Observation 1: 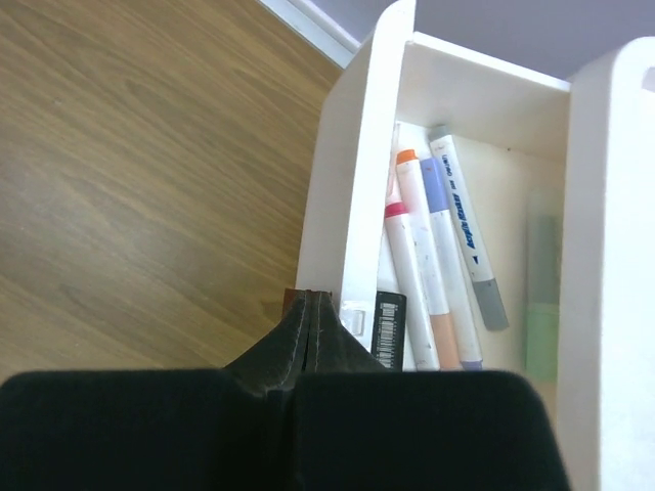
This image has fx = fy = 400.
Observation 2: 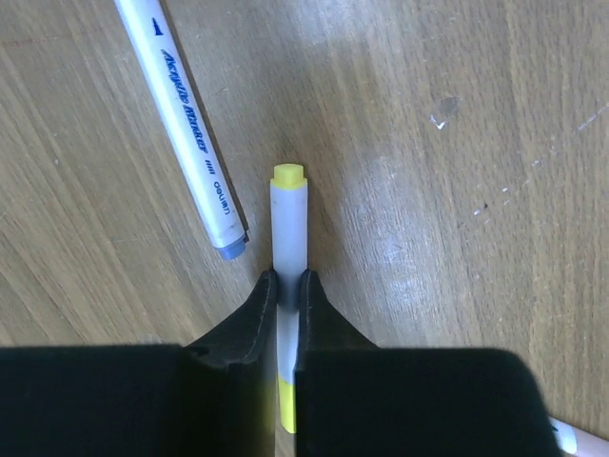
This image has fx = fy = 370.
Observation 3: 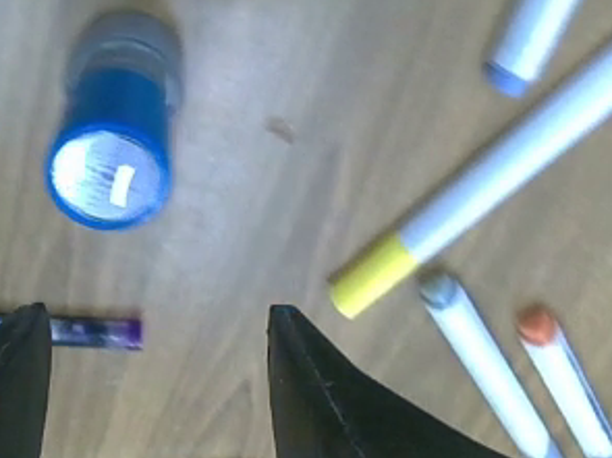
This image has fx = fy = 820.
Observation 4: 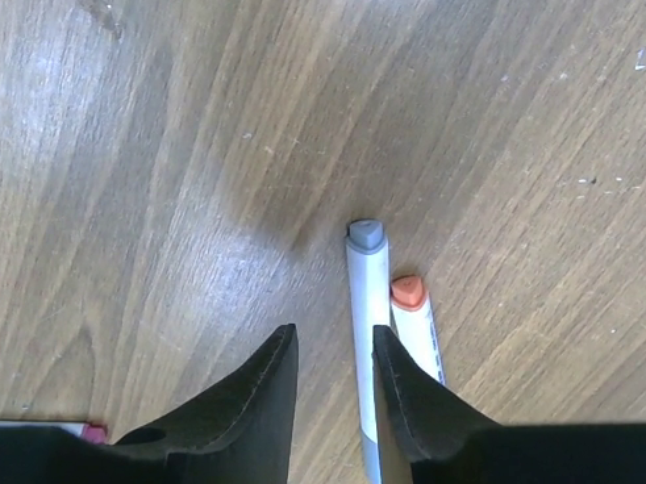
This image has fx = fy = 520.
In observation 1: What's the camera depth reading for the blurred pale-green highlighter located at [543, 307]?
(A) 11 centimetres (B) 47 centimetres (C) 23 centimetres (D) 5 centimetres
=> C
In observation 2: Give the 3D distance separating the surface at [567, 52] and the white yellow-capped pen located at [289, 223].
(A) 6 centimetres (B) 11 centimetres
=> B
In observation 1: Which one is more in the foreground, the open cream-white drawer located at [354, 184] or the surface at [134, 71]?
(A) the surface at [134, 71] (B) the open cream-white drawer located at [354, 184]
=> B
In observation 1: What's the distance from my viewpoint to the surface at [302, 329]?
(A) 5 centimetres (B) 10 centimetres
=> B
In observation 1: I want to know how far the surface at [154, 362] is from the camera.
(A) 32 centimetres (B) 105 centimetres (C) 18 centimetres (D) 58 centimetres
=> A
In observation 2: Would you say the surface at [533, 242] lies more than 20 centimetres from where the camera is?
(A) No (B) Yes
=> A
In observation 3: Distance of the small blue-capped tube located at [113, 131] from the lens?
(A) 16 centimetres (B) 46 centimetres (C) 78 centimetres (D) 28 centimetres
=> A
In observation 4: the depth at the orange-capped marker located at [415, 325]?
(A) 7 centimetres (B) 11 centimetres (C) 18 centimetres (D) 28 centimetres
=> C
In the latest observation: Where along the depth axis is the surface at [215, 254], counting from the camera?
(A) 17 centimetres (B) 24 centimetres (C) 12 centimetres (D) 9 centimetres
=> A
